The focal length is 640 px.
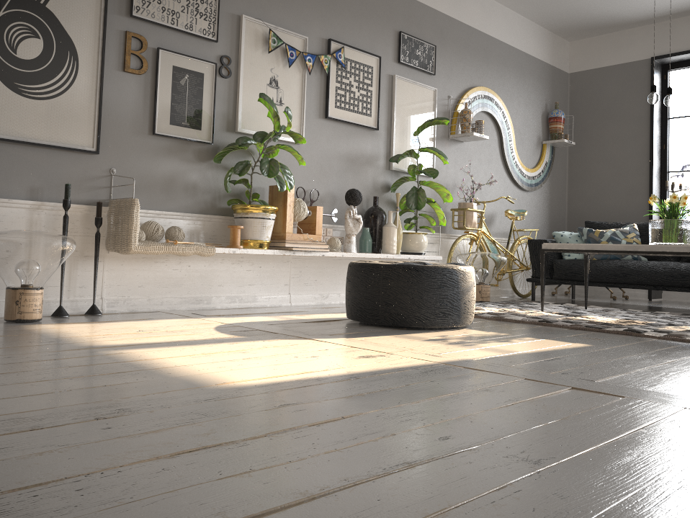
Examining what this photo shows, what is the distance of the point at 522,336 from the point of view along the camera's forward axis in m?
3.25

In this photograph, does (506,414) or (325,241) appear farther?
(325,241)

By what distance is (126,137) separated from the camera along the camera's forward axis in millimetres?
3653

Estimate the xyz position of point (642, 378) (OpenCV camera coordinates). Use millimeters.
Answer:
(1003, 401, 2184)

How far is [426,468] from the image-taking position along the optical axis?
3.86 ft

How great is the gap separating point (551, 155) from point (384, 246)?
10.6 feet

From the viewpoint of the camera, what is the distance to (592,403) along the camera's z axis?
1.78 meters

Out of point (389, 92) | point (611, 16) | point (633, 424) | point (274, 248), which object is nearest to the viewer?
point (633, 424)

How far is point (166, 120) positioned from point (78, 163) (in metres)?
0.60

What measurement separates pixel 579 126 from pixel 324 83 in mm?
3953

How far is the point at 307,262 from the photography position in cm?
467

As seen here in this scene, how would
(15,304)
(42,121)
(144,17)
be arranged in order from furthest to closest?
(144,17), (42,121), (15,304)

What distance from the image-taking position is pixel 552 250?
176 inches

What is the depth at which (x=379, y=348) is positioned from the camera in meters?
2.62

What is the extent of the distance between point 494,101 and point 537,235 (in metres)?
1.64

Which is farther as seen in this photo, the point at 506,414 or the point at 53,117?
the point at 53,117

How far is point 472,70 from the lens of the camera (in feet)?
20.0

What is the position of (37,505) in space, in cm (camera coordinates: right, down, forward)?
(-45, 36, 95)

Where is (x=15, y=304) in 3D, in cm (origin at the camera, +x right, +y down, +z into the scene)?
(-154, 21, 298)

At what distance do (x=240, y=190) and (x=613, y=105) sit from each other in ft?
16.1

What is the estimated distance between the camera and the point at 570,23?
6.89 m

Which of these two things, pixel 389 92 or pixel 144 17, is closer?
pixel 144 17

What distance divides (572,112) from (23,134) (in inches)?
243
